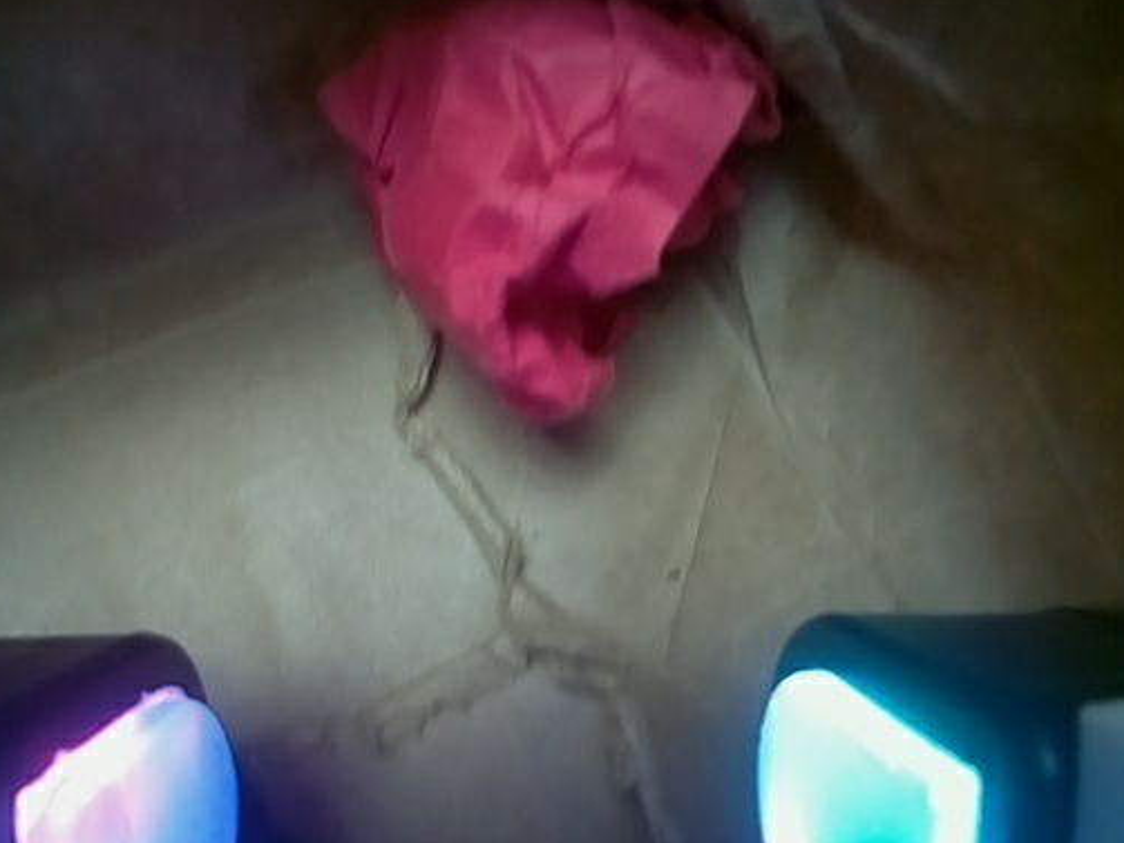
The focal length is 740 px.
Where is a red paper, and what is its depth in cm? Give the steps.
Pixel: (541, 141)
Endpoints: (409, 293), (682, 20)
Size in pixels = sqrt((682 - 409)^2 + (293 - 20)^2) = 386 px
Actual size: about 4.2 cm
Depth = focal length * actual size / size in pixels = 740 * 4.2 / 386 = 8.1 cm
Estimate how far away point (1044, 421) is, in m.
0.10
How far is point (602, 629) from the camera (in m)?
0.10
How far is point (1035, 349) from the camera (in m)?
0.10
